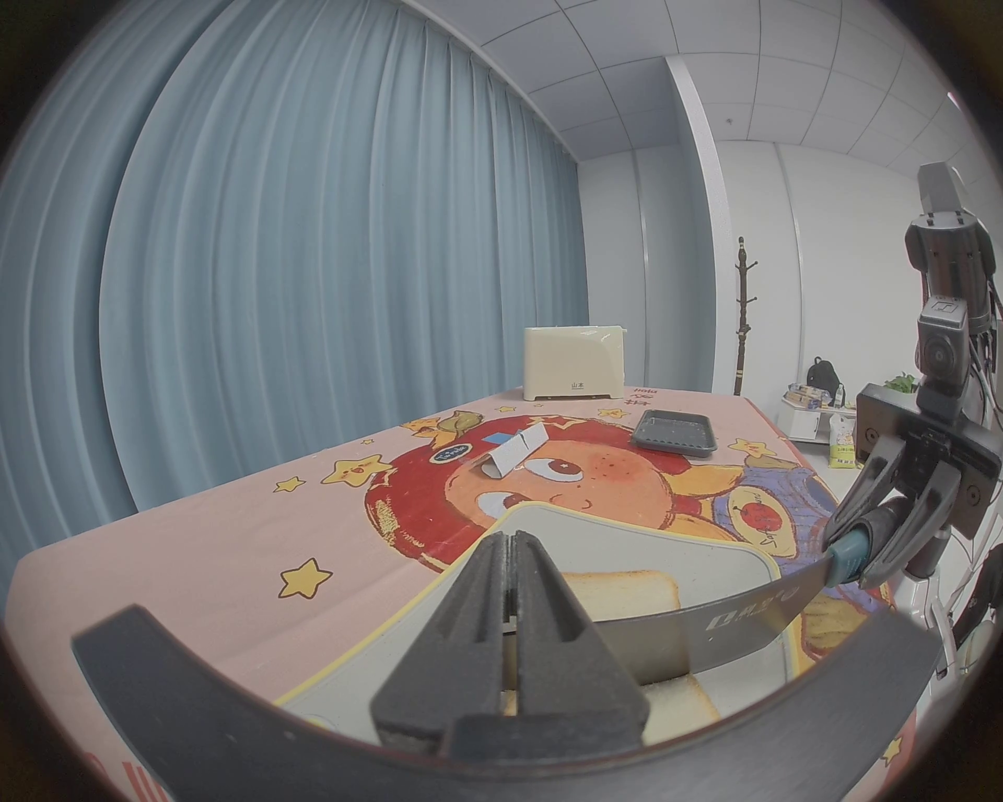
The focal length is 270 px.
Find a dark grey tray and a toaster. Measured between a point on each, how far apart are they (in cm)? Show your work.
Dark grey tray: at (680, 433), depth ≈ 32.2 cm
Toaster: at (566, 360), depth ≈ 56.5 cm
Gap across the image ≈ 16.4 cm
Depth gap = 56.5 − 32.2 = 24.3 cm
Total distance = √(gap across the image² + depth gap²) = √(16.4² + 24.3²) = 29.3 cm
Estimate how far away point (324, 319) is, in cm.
73.2
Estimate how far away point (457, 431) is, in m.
0.419
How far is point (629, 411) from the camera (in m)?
0.478
